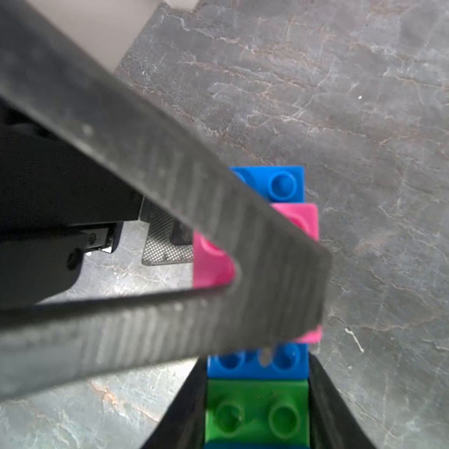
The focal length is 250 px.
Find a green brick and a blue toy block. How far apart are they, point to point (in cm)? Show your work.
Green brick: pixel (254, 410), depth ≈ 7.2 cm
Blue toy block: pixel (286, 178), depth ≈ 7.7 cm
Difference in the image plane ≈ 6.4 cm
Depth difference = 7.7 - 7.2 = 0.5 cm
Straight-line distance = sqrt(difference in the image plane^2 + depth difference^2) = sqrt(6.4^2 + 0.5^2) = 6.4 cm
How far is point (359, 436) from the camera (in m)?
0.061
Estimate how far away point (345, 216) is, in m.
0.158
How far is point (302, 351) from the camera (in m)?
0.072
